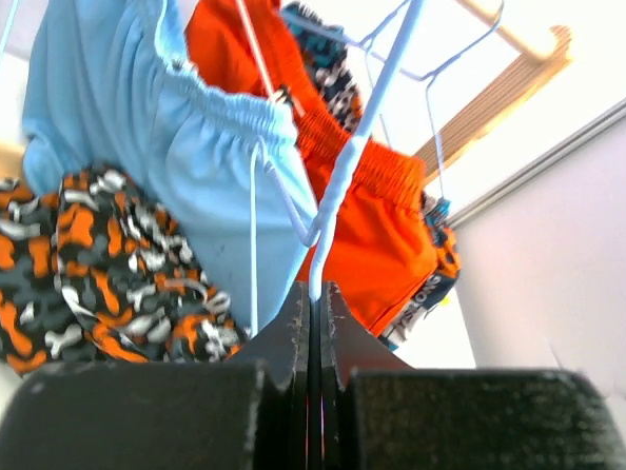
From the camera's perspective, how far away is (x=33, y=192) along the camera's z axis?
0.59 meters

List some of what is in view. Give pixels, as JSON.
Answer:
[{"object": "pale blue wire hanger", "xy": [344, 173]}]

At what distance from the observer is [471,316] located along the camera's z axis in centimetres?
112.9

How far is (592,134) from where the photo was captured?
0.96 m

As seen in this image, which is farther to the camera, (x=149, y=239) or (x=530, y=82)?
(x=149, y=239)

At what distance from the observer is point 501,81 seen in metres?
0.46

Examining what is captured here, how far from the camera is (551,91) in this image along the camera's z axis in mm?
865

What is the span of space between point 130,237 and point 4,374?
0.22 metres

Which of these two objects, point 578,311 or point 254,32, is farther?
point 578,311

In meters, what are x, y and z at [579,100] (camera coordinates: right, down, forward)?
(0.596, -0.301, 0.893)

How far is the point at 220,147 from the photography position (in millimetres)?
355

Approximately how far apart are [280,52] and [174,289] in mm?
304

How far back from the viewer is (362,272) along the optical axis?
422 mm

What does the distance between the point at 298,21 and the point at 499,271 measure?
2.876 ft

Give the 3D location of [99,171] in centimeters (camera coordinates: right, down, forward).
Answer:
(-27.3, -8.2, 52.4)

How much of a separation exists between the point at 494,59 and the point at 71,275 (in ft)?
2.67

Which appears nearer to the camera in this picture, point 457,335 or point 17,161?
point 17,161

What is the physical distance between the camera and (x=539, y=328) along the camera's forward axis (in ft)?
3.17
